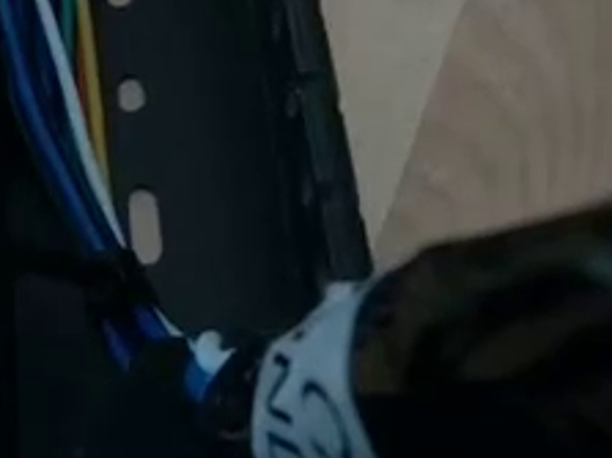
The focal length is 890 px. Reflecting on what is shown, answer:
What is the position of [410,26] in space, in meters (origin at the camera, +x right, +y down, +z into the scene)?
(0.017, -0.036, 0.162)

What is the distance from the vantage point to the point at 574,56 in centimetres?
16.2

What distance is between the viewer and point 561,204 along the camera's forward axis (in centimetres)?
15.2

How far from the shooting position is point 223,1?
15.9 cm

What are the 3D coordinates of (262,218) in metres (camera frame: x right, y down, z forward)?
(-0.008, -0.002, 0.147)

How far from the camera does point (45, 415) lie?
130mm

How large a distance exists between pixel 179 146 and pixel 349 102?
0.030 meters

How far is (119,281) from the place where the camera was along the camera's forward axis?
13.6 centimetres

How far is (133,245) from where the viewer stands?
14.2cm

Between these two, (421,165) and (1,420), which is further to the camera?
(421,165)

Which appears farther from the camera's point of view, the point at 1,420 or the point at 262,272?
the point at 262,272

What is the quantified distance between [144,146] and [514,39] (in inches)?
2.63

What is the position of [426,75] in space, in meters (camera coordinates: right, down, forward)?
(0.020, -0.026, 0.159)

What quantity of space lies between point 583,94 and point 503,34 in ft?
0.055

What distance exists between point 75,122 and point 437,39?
2.56 inches

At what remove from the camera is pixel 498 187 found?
152 mm

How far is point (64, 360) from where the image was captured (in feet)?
0.437

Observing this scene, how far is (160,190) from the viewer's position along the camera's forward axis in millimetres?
146

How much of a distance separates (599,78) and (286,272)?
6.4cm
